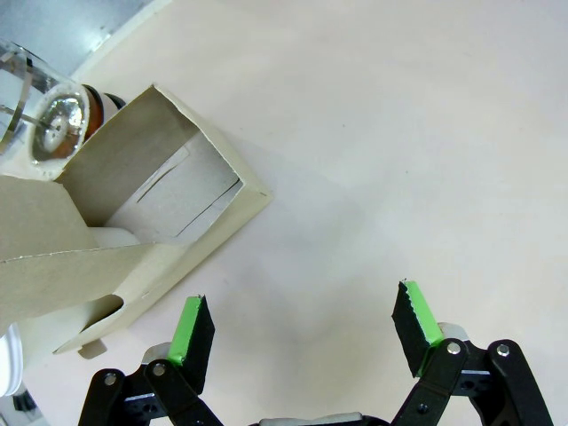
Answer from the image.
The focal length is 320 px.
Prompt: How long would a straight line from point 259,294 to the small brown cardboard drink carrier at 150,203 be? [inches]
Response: around 4.7 in

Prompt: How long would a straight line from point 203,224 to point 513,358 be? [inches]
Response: around 8.8 in

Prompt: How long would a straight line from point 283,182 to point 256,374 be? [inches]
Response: around 6.1 in

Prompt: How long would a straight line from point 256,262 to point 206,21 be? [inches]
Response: around 9.0 in

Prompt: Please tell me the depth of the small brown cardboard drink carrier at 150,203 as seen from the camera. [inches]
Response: around 10.2 in

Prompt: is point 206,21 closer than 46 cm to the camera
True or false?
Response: true

